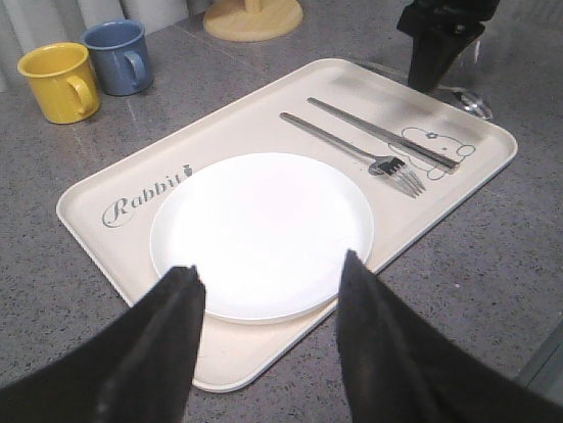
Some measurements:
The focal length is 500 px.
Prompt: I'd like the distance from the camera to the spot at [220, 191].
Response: 46 centimeters

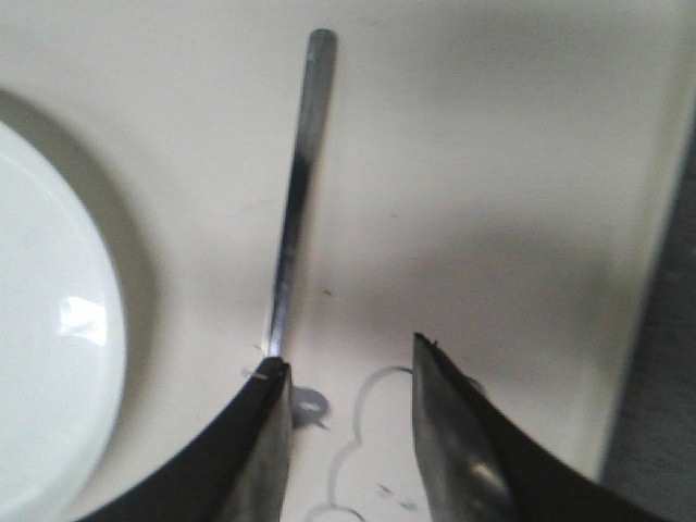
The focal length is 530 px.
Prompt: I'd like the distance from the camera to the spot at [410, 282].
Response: 19 centimeters

